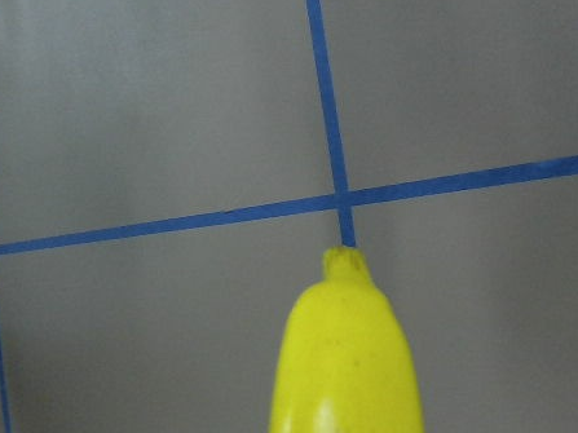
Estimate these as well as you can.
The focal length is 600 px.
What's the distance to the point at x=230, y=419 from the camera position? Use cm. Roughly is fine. 45
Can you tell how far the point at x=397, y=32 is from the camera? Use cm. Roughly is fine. 37
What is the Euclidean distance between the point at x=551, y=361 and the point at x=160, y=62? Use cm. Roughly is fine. 35
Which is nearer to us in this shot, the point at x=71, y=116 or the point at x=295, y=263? point at x=295, y=263
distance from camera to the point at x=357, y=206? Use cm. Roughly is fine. 39
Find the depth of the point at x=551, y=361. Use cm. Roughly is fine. 33
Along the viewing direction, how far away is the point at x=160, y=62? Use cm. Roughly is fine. 47
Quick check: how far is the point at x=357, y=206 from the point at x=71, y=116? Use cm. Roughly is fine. 29
